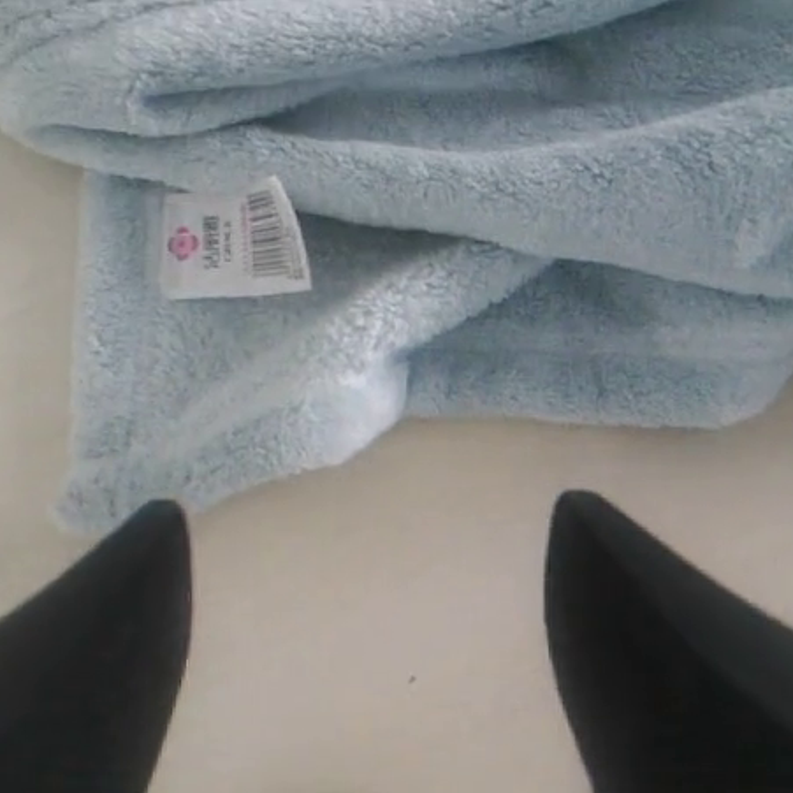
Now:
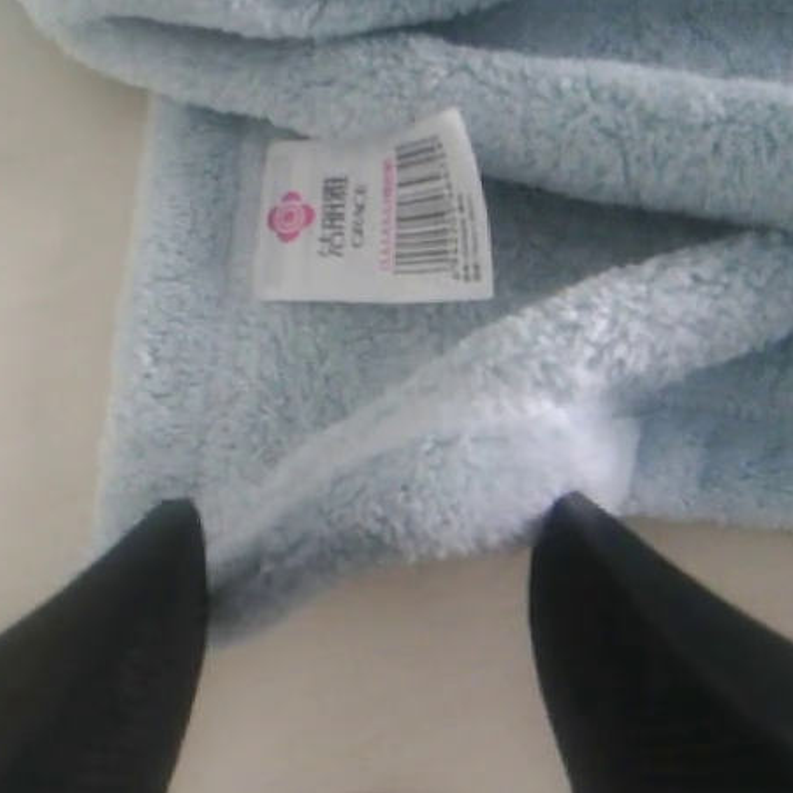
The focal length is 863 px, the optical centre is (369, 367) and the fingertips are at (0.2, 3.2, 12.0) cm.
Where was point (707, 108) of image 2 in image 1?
[418, 171]
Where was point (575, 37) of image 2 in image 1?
[355, 121]
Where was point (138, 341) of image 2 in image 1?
[88, 332]
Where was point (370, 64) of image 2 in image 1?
[222, 147]
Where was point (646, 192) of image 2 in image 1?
[394, 220]
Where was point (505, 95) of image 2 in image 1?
[305, 165]
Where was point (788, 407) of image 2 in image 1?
[502, 342]
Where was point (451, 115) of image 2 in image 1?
[273, 179]
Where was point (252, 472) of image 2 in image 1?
[170, 410]
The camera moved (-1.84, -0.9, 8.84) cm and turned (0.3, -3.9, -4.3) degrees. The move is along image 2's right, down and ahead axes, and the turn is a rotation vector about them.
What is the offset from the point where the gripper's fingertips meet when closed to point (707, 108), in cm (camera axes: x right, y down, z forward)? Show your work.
Same point in image 1: (418, 171)
Lens distortion: small
With the camera's turn undone = (418, 171) rotated by (-0.3, 3.9, 4.3) degrees = (492, 181)
Shift in x = 492 - 707 = -215 px
Pixels from centre = 492 - 369 = 123 px
Depth = (focal length * move right - pixels from centre * move ahead) / shift = (863 * (-1.84) - 123 * 8.84) / (-215) = (-1587.92 - 1087.32) / (-215) = -2675.24 / (-215) = 12.4 cm
Right of the camera = (x - centre x) * depth / focal length = (707 - 369) * 12.4 / 863 = 4.9 cm
Down from the camera = (y - centre y) * depth / focal length = (108 - 367) * 12.4 / 863 = -3.7 cm
From the fingertips = (right, down, depth) - fingertips = (4.9, -3.7, 12.4) - (0.2, 3.2, 12.0) = (4.7, -6.9, 0.4) cm
Between the fingers? no
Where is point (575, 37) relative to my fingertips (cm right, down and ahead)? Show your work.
Same point in image 1: (355, 121)
Lens distortion: small
With the camera's turn undone = (355, 121) rotated by (-0.3, 3.9, 4.3) degrees = (432, 127)
Shift in x = 432 - 575 = -143 px
Pixels from centre = 432 - 369 = 63 px
Depth = (focal length * move right - pixels from centre * move ahead) / shift = (863 * (-1.84) - 63 * 8.84) / (-143) = (-1587.92 - 556.92) / (-143) = -2144.84 / (-143) = 15.0 cm
Right of the camera = (x - centre x) * depth / focal length = (575 - 369) * 15.0 / 863 = 3.6 cm
Down from the camera = (y - centre y) * depth / focal length = (37 - 367) * 15.0 / 863 = -5.7 cm
From the fingertips = (right, down, depth) - fingertips = (3.6, -5.7, 15.0) - (0.2, 3.2, 12.0) = (3.4, -8.9, 3.0) cm
Between the fingers? no
